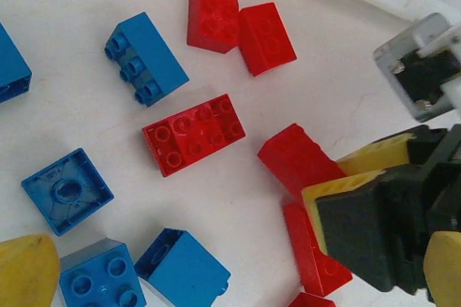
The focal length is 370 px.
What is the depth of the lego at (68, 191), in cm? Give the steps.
Real span ≈ 3.2 cm
Opposite edges: (50, 165), (87, 217)
Span in pixels = √((87 - 50)² + (217 - 165)²) = 64 px
Distance = focal length · real span / span in pixels = 370 · 3.2 / 64 = 18.5 cm
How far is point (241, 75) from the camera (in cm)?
27.8
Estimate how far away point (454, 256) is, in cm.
8.2
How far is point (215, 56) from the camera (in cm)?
27.0
